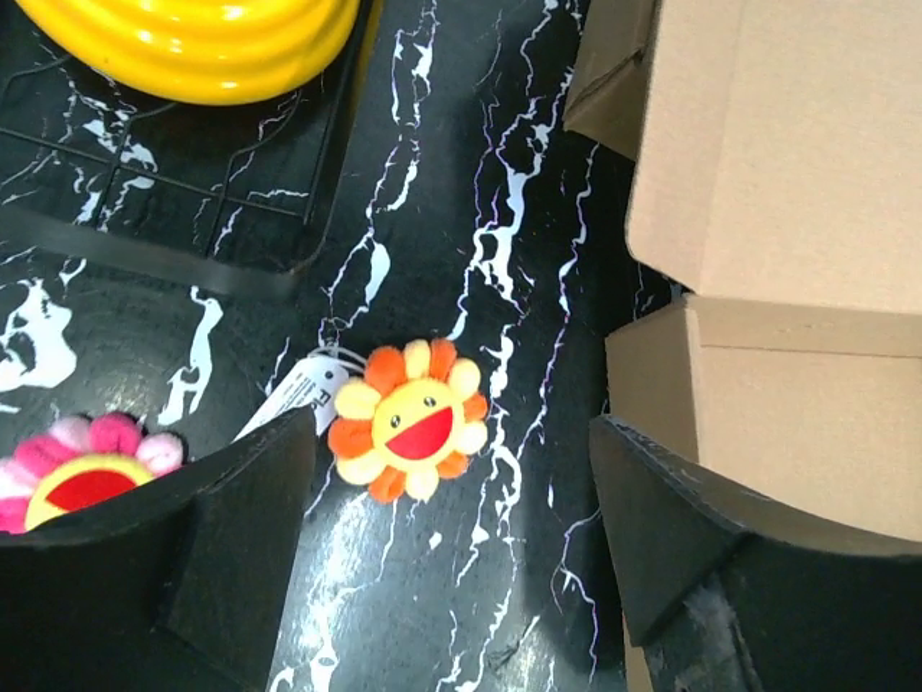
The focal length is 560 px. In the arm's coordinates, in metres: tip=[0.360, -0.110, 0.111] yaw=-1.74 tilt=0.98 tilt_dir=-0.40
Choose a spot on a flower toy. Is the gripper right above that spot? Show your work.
Flower toy: at (408, 428)
Where the gripper would land: (392, 413)
Gap right in the image: about 0.007 m
Gap up in the image: about -0.006 m
Image right, in the arm's axes = (cos(yaw), sin(yaw)) = (cos(-1.74), sin(-1.74)) = (-0.168, -0.986)
Image up, in the arm's axes = (-sin(yaw), cos(yaw)) = (0.986, -0.168)
Move = gap right * image right + gap up * image up = 0.007 * (-0.168, -0.986) + (-0.006) * (0.986, -0.168) = (-0.007, -0.006) m
Goal = tip + move = (0.360, -0.110) + (-0.007, -0.006) = (0.353, -0.116) m
Length of the move = sqrt((-0.007)^2 + (-0.006)^2) = 0.009 m
Lined up (within 0.02 m)? 0.009 < 0.02, so yes
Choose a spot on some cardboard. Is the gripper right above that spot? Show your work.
Cardboard: at (607, 97)
Where the gripper would land: (392, 413)
Gap right in the image: about 0.090 m
Gap up in the image: about 0.140 m
Image right, in the arm's axes = (cos(yaw), sin(yaw)) = (cos(-1.74), sin(-1.74)) = (-0.168, -0.986)
Image up, in the arm's axes = (-sin(yaw), cos(yaw)) = (0.986, -0.168)
Move = gap right * image right + gap up * image up = 0.090 * (-0.168, -0.986) + 0.140 * (0.986, -0.168) = (0.123, -0.112) m
Goal = tip + move = (0.360, -0.110) + (0.123, -0.112) = (0.483, -0.222) m
Length of the move = sqrt(0.123^2 + (-0.112)^2) = 0.166 m
Lined up (within 0.02 m)? 0.166 >= 0.02, so no
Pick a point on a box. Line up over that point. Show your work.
Box: at (775, 201)
Where the gripper would land: (392, 413)
Gap right in the image: about 0.139 m
Gap up in the image: about 0.086 m
Image right, in the arm's axes = (cos(yaw), sin(yaw)) = (cos(-1.74), sin(-1.74)) = (-0.168, -0.986)
Image up, in the arm's axes = (-sin(yaw), cos(yaw)) = (0.986, -0.168)
Move = gap right * image right + gap up * image up = 0.139 * (-0.168, -0.986) + 0.086 * (0.986, -0.168) = (0.061, -0.152) m
Goal = tip + move = (0.360, -0.110) + (0.061, -0.152) = (0.421, -0.262) m
Length of the move = sqrt(0.061^2 + (-0.152)^2) = 0.164 m
Lined up already (within 0.02 m)? 0.164 >= 0.02, so no
